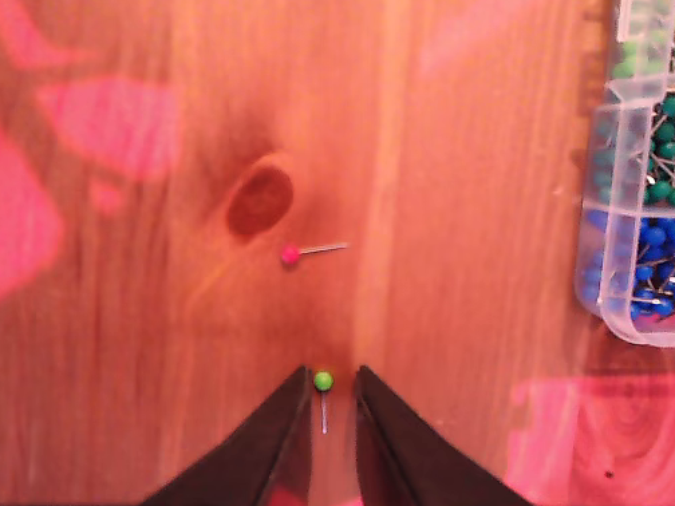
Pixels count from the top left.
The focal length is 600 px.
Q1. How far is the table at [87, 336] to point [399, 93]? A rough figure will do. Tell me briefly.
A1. I'd say 82 mm.

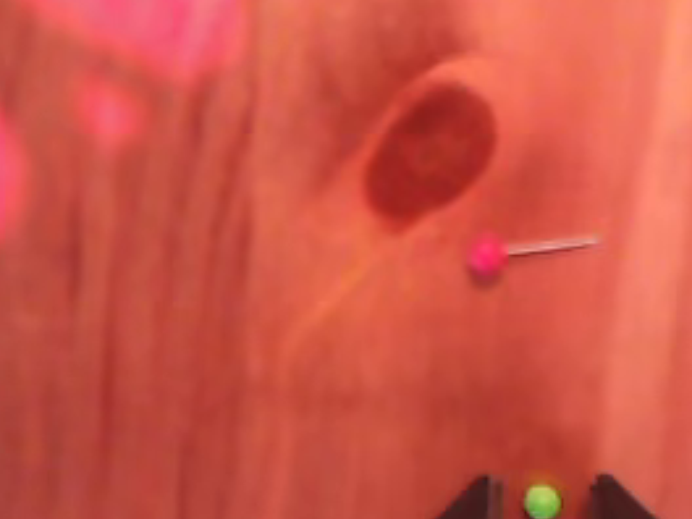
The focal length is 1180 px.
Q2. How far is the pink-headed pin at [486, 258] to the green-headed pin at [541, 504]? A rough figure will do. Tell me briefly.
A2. I'd say 29 mm.

